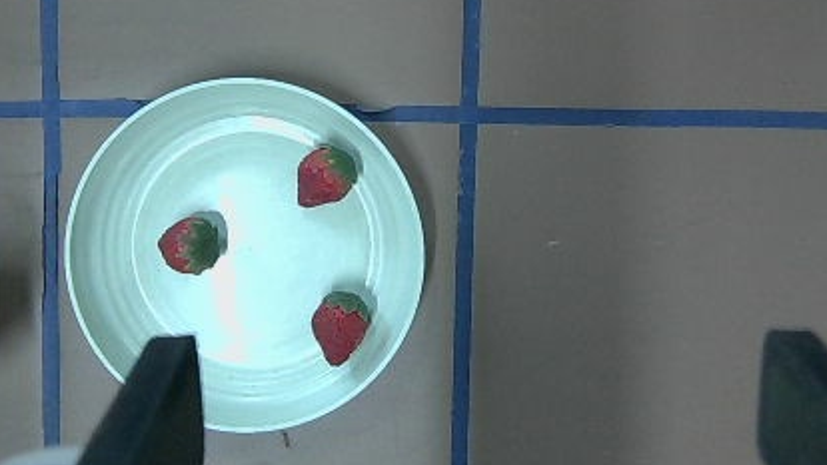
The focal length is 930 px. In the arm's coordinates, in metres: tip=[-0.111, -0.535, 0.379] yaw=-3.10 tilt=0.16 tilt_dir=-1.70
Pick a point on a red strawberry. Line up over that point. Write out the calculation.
Red strawberry: pixel (340, 320)
Where the gripper would land: (429, 165)
Gap right in the image ≈ -0.050 m
Gap up in the image ≈ -0.082 m
Image right, in the arm's axes = (cos(yaw), sin(yaw)) = (cos(-3.10), sin(-3.10)) = (-0.999, -0.042)
Image up, in the arm's axes = (-sin(yaw), cos(yaw)) = (0.042, -0.999)
Move = gap right × image right + gap up × image up = -0.050 × (-0.999, -0.042) + (-0.082) × (0.042, -0.999) = (0.047, 0.084) m
New position = tip + move = (-0.111, -0.535) + (0.047, 0.084) = (-0.064, -0.451) m
Length of the move = √(0.047² + 0.084²) = 0.096 m
Lined up to begin with (within 0.02 m)? 0.096 ≥ 0.02, so no
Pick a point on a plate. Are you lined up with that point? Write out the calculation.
Plate: pixel (220, 144)
Where the gripper would land: (429, 165)
Gap right in the image ≈ -0.119 m
Gap up in the image ≈ 0.014 m
Image right, in the arm's axes = (cos(yaw), sin(yaw)) = (cos(-3.10), sin(-3.10)) = (-0.999, -0.042)
Image up, in the arm's axes = (-sin(yaw), cos(yaw)) = (0.042, -0.999)
Move = gap right × image right + gap up × image up = -0.119 × (-0.999, -0.042) + 0.014 × (0.042, -0.999) = (0.119, -0.009) m
New position = tip + move = (-0.111, -0.535) + (0.119, -0.009) = (0.008, -0.544) m
Length of the move = √(0.119² + (-0.009)²) = 0.119 m
Lined up (within 0.02 m)? 0.119 ≥ 0.02, so no
